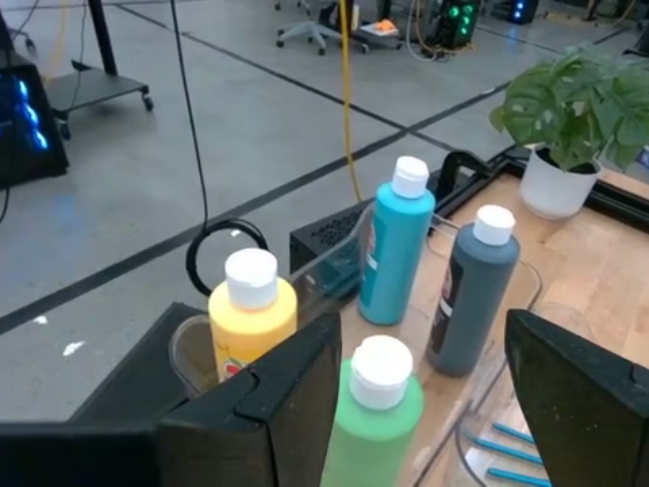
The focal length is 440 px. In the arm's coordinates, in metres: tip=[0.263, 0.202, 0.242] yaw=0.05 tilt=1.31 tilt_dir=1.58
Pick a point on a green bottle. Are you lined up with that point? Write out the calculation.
Green bottle: pixel (380, 403)
Where the gripper would land, going straight down: below the picture
Offset right in the picture ≈ 0.003 m
Offset up in the picture ≈ 0.045 m
Picture right, in the arm's axes = (cos(yaw), sin(yaw)) = (cos(0.05), sin(0.05)) = (0.999, 0.050)
Picture up, in the arm's axes = (-sin(yaw), cos(yaw)) = (-0.050, 0.999)
Move = offset right * picture right + offset up * picture up = 0.003 * (0.999, 0.050) + 0.045 * (-0.050, 0.999) = (0.001, 0.045) m
Goal = tip + move = (0.263, 0.202) + (0.001, 0.045) = (0.264, 0.247) m
Length of the move = sqrt(0.001^2 + 0.045^2) = 0.045 m
Lined up (within 0.02 m)? 0.045 >= 0.02, so no
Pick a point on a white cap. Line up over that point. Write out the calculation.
White cap: pixel (383, 356)
Where the gripper would land, going straight down: below the picture
Offset right in the picture ≈ 0.002 m
Offset up in the picture ≈ 0.057 m
Picture right, in the arm's axes = (cos(yaw), sin(yaw)) = (cos(0.05), sin(0.05)) = (0.999, 0.050)
Picture up, in the arm's axes = (-sin(yaw), cos(yaw)) = (-0.050, 0.999)
Move = offset right * picture right + offset up * picture up = 0.002 * (0.999, 0.050) + 0.057 * (-0.050, 0.999) = (-0.001, 0.057) m
Goal = tip + move = (0.263, 0.202) + (-0.001, 0.057) = (0.262, 0.259) m
Length of the move = sqrt((-0.001)^2 + 0.057^2) = 0.057 m
Lined up already (within 0.02 m)? 0.057 >= 0.02, so no
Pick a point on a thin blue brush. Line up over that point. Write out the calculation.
Thin blue brush: pixel (500, 426)
Where the gripper would land, going straight down: below the picture
Offset right in the picture ≈ 0.127 m
Offset up in the picture ≈ 0.137 m
Picture right, in the arm's axes = (cos(yaw), sin(yaw)) = (cos(0.05), sin(0.05)) = (0.999, 0.050)
Picture up, in the arm's axes = (-sin(yaw), cos(yaw)) = (-0.050, 0.999)
Move = offset right * picture right + offset up * picture up = 0.127 * (0.999, 0.050) + 0.137 * (-0.050, 0.999) = (0.120, 0.143) m
Goal = tip + move = (0.263, 0.202) + (0.120, 0.143) = (0.383, 0.345) m
Length of the move = sqrt(0.120^2 + 0.143^2) = 0.187 m
Lined up already (within 0.02 m)? 0.187 >= 0.02, so no
